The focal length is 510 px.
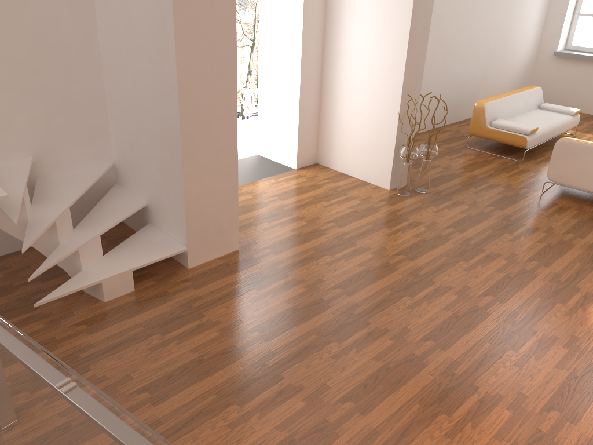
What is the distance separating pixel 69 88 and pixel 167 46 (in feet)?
3.77

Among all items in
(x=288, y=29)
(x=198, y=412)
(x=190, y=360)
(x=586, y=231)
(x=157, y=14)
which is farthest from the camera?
(x=288, y=29)

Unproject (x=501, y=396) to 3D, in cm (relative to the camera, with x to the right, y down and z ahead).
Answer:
(117, 99, 293)

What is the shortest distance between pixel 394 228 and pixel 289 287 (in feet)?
4.70

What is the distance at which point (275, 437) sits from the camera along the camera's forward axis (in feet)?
8.56

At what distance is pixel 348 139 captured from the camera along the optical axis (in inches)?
233

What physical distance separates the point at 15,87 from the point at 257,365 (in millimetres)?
2682

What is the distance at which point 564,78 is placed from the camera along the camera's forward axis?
31.3ft

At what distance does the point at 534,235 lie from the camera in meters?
4.81

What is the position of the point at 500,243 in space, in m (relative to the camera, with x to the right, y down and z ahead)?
(1.84, 0.19, 4.64)

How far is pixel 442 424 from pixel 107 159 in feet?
11.1

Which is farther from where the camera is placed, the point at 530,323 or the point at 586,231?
the point at 586,231

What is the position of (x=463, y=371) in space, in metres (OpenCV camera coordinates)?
(1.01, 0.90, 3.10)

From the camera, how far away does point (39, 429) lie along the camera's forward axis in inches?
66.4

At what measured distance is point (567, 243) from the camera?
15.4ft

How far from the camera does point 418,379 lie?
9.95 feet

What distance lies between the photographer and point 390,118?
213 inches

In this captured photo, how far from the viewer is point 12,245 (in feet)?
13.6

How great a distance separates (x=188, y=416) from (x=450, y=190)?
4.06 m

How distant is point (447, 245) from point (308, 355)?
1965 millimetres

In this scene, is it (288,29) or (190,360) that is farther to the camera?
(288,29)

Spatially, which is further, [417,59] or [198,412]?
[417,59]

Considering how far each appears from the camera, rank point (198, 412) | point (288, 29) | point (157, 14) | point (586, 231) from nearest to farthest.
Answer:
point (198, 412) < point (157, 14) < point (586, 231) < point (288, 29)
